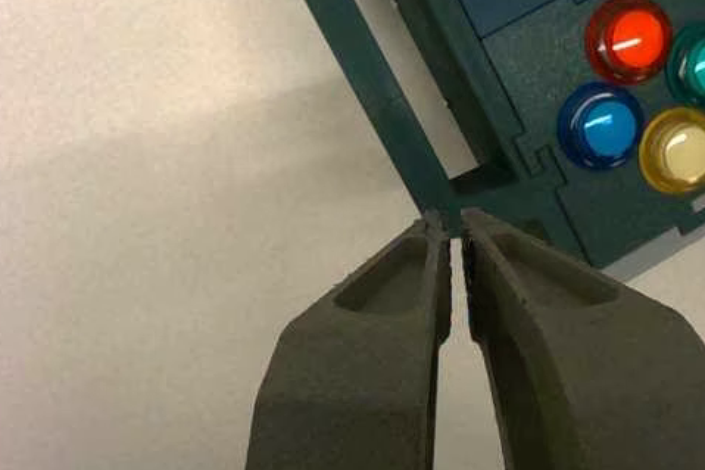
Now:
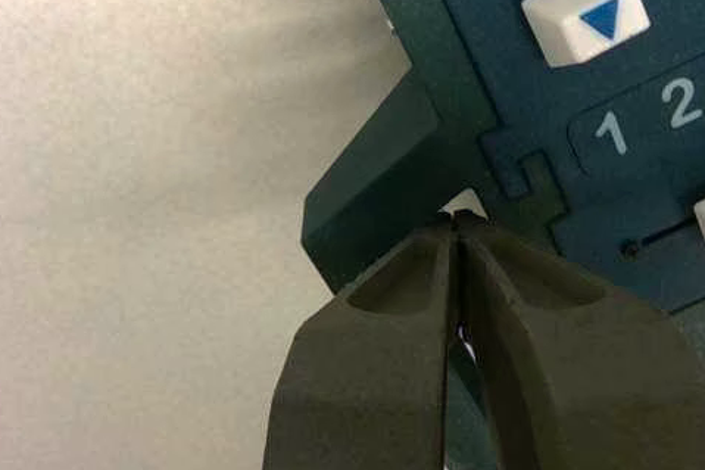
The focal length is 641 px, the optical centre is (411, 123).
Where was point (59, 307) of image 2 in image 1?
[94, 146]
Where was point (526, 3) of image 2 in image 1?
out of view
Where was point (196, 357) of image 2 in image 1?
[198, 194]
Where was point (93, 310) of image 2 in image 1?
[120, 148]
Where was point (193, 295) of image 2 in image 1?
[198, 135]
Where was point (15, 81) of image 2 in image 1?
out of view
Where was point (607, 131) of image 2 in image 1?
out of view
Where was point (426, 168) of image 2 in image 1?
out of view
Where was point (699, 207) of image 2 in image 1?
out of view
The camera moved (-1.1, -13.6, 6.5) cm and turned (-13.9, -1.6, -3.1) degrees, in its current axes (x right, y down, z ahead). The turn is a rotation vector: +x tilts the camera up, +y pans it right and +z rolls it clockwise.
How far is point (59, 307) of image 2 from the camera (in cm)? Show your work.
In image 1: (94, 146)
Lens distortion: small
With the camera's turn undone = (94, 146) rotated by (13.9, 1.6, 3.1) degrees = (112, -28)
Parallax in y = -28 - 307 = -335 px
Pixels from centre = -28 - 123 = -151 px
Depth = (focal length · move down - pixels from centre · move ahead) / parallax = (641 · (-13.6) - (-151) · 6.5) / (-335) = (-8717.6 - (-981.5)) / (-335) = -7736.1 / (-335) = 23.1 cm
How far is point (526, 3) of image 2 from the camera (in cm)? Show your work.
In image 1: out of view, so can't triangulate
Depth ≈ 11.3 cm
